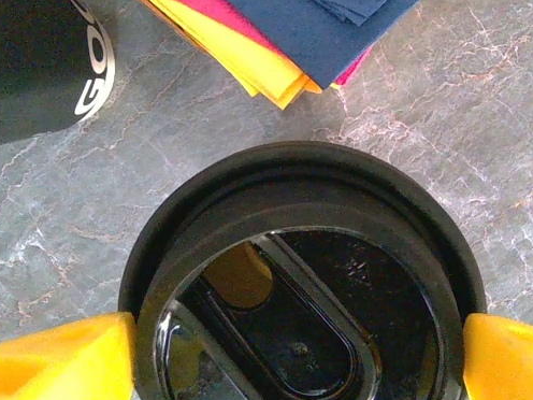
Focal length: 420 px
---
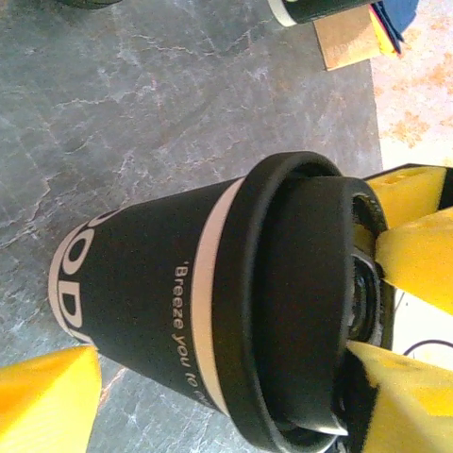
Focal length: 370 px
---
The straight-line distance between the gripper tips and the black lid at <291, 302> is 27 mm.
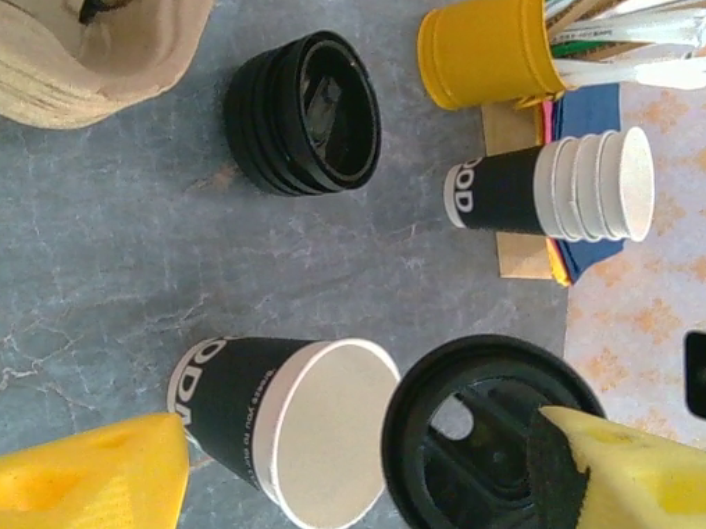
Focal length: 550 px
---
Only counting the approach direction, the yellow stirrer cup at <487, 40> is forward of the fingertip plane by 390 mm.
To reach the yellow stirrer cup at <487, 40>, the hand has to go right.
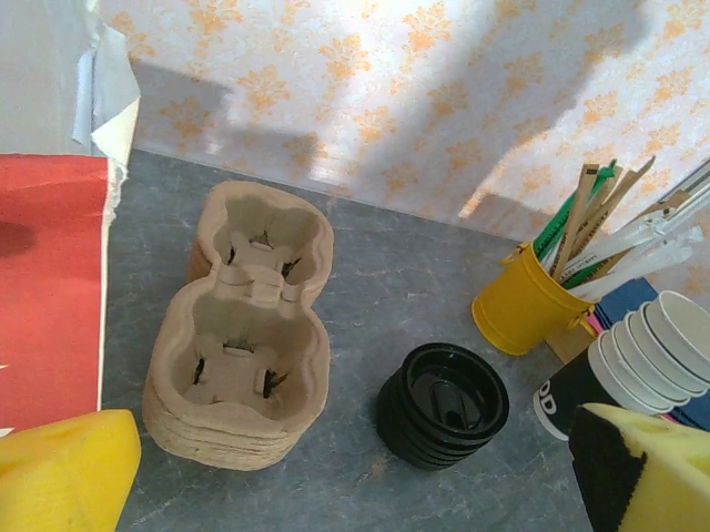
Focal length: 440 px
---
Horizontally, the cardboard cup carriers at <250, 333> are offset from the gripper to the left.
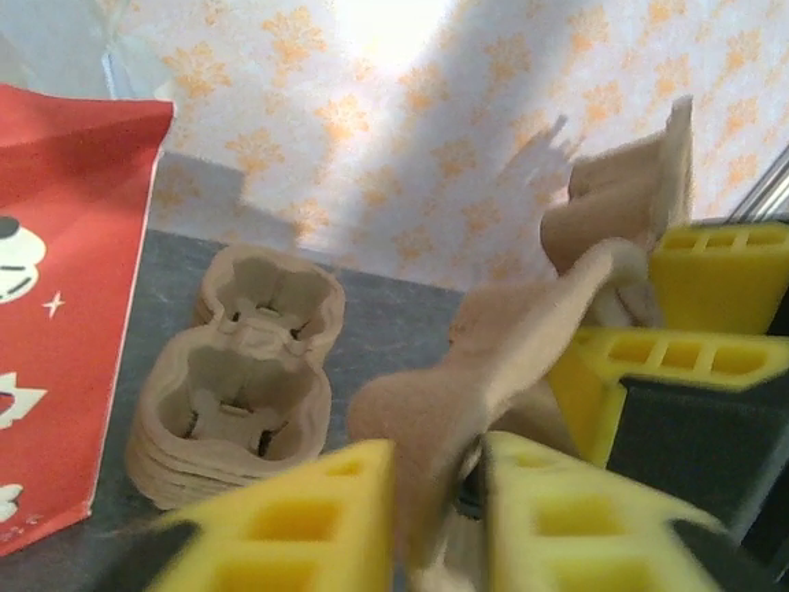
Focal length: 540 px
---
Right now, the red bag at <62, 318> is 188 mm from the gripper tips.
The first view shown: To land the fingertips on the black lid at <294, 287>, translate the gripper 1 mm to the left, 10 mm up and 3 mm forward.
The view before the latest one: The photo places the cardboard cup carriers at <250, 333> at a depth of 311 mm.
